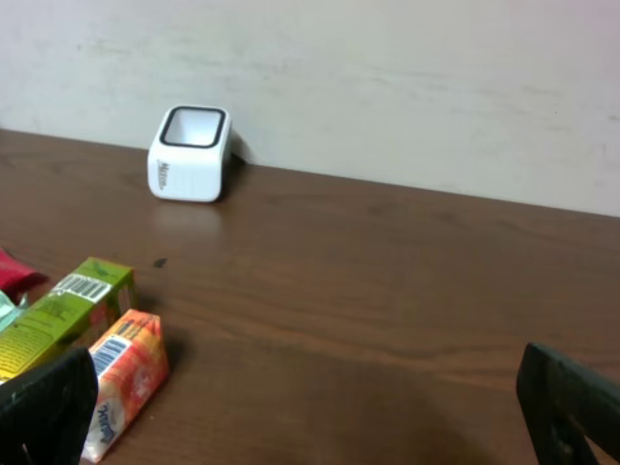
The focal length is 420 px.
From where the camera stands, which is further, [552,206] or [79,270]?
[552,206]

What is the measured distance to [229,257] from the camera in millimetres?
416

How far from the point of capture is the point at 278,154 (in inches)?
24.11

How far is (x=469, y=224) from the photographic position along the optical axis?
52.1 centimetres

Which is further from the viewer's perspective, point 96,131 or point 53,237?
point 96,131

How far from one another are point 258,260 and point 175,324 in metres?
0.113

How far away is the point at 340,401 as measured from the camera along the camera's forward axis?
28.4cm

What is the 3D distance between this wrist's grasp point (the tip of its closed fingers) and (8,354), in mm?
207

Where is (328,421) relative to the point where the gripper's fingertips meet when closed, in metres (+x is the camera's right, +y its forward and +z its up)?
(0.014, 0.175, -0.087)

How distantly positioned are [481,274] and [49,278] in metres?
0.409

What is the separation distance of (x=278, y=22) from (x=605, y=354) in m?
0.494

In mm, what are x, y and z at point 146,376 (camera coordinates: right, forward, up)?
(-100, 252, -88)

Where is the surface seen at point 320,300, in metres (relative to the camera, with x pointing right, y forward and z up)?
(0.009, 0.372, -0.060)

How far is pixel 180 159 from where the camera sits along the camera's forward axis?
18.94 inches

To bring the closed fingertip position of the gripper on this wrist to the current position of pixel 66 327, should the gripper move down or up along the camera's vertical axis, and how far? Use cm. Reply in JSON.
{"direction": "down", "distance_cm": 2.2}

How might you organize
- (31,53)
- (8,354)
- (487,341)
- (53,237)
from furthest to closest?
1. (31,53)
2. (53,237)
3. (487,341)
4. (8,354)

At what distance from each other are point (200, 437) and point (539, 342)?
0.276 m

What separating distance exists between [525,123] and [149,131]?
0.525m

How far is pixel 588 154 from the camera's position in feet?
1.781

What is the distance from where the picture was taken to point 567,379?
8.2 centimetres

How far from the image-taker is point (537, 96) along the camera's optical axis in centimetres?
51.9

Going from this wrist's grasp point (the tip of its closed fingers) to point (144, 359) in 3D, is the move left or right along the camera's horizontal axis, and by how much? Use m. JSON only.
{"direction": "left", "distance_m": 0.097}

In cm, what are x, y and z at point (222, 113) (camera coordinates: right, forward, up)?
(-11.2, 53.5, 15.4)

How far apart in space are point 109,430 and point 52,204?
13.27 inches

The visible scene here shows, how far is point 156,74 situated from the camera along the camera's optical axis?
58.2 cm

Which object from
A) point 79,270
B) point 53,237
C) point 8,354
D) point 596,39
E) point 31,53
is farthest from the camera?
point 31,53
